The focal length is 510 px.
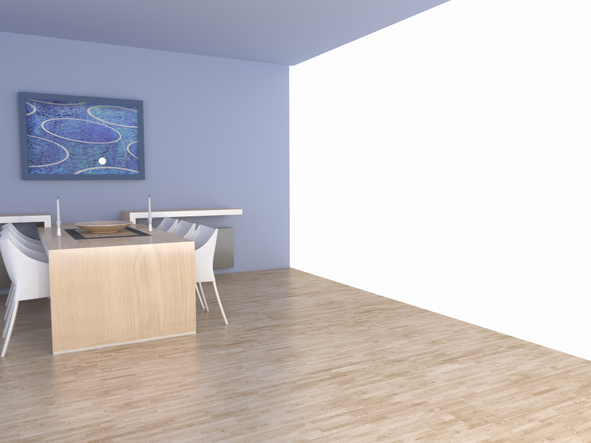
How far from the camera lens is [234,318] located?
4396 mm

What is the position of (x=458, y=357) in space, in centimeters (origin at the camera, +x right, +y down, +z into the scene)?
(108, 90, 339)

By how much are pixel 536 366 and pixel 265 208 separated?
4152 mm

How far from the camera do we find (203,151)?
629 centimetres

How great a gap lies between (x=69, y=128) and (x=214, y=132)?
1.67 meters

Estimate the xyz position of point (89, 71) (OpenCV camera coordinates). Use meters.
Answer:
(-2.26, -1.64, 5.61)

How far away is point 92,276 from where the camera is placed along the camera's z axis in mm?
3562

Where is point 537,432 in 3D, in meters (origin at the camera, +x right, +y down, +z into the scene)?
(1.12, 0.98, 2.38)

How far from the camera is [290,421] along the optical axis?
2499 mm

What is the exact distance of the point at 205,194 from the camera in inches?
250

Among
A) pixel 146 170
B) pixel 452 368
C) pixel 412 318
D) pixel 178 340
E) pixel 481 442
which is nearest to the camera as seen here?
pixel 481 442

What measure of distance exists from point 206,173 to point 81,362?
133 inches

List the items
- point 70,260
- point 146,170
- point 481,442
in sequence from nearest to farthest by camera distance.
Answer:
point 481,442, point 70,260, point 146,170

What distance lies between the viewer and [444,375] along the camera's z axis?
10.1ft

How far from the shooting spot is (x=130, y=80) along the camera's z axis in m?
5.82

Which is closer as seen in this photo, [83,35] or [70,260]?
[70,260]

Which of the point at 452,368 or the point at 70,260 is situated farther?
the point at 70,260

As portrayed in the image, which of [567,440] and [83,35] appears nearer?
[567,440]

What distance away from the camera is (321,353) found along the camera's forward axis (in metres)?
3.48

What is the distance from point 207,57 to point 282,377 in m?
4.43

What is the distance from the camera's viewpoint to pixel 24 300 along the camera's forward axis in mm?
5058

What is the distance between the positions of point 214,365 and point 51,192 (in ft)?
10.9

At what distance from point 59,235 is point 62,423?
7.18 ft
